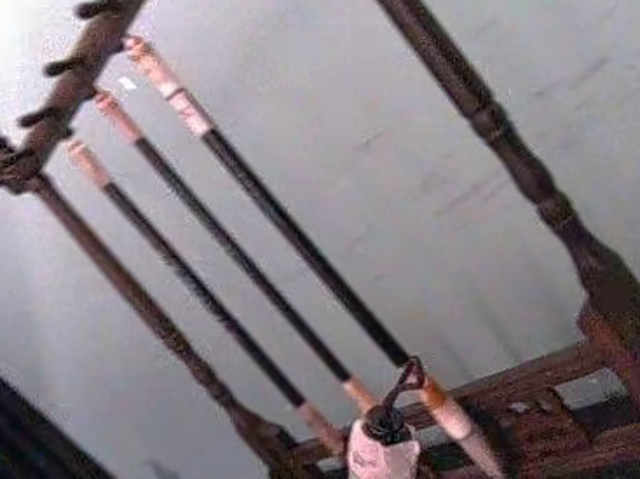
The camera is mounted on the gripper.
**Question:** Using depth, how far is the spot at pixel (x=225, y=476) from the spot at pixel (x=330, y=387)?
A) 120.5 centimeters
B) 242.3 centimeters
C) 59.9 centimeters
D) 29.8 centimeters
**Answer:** D) 29.8 centimeters

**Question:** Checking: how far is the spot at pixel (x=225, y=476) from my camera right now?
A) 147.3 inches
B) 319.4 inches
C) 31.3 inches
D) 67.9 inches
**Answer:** C) 31.3 inches

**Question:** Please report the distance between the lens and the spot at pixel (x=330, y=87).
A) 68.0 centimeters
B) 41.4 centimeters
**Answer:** B) 41.4 centimeters

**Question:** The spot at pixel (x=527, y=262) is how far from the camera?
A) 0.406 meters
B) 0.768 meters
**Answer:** A) 0.406 meters

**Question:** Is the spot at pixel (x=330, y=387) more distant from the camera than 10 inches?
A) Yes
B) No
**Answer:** A) Yes

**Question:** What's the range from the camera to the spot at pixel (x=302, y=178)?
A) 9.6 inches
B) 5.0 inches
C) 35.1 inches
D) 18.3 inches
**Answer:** D) 18.3 inches

